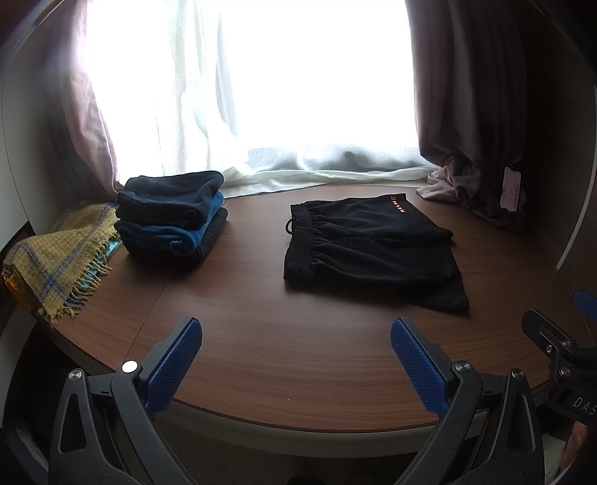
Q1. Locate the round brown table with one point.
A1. (x=261, y=336)

